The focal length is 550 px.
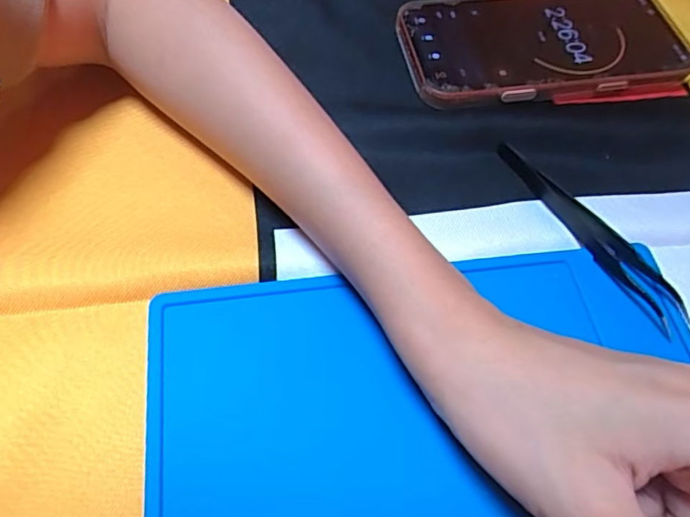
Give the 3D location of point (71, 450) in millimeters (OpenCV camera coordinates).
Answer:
(-100, 70, 202)

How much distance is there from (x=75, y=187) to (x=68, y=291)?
2.25 inches

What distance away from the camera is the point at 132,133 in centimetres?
28.2

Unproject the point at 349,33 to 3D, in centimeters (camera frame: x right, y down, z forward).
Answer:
(0.2, -13.7, 33.2)

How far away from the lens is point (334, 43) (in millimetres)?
327

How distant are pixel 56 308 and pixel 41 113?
120mm

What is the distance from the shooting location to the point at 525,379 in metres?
0.176

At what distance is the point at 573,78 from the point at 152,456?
0.283 metres

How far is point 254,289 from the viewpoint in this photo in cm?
23.7

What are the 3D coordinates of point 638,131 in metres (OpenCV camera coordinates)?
(0.162, -0.070, 0.303)

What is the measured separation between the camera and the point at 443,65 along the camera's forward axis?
30.7 centimetres

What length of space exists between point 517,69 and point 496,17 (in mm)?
45

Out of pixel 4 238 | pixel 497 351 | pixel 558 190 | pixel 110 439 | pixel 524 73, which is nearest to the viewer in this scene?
pixel 497 351

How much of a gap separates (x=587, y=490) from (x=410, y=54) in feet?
0.803

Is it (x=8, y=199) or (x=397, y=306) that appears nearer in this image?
(x=397, y=306)

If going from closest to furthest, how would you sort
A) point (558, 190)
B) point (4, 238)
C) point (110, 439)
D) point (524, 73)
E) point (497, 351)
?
point (497, 351), point (110, 439), point (4, 238), point (558, 190), point (524, 73)

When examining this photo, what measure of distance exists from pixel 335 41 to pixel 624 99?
17.2 centimetres

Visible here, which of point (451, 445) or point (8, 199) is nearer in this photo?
point (451, 445)

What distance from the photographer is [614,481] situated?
0.160 m

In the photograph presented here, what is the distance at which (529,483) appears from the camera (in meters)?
0.165

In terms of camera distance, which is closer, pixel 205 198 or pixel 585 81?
pixel 205 198

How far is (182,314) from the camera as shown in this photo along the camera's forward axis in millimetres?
232
